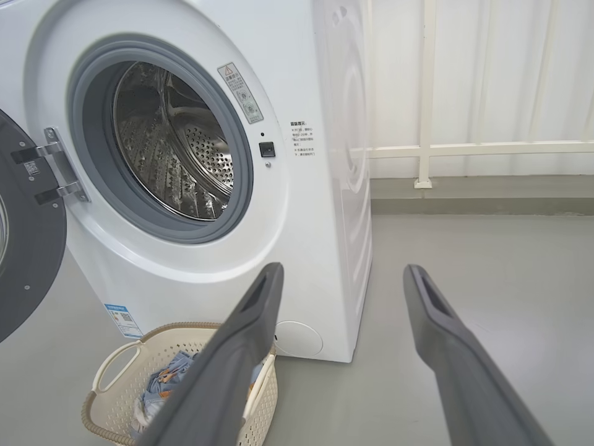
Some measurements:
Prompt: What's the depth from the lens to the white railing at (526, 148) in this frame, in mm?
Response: 1008 mm

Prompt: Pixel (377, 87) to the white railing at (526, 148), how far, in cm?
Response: 58.2 cm

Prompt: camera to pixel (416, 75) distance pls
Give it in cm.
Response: 105.9 cm

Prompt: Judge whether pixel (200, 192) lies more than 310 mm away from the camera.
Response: yes

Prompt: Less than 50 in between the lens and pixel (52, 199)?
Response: yes

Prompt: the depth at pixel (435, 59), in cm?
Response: 102.8 cm

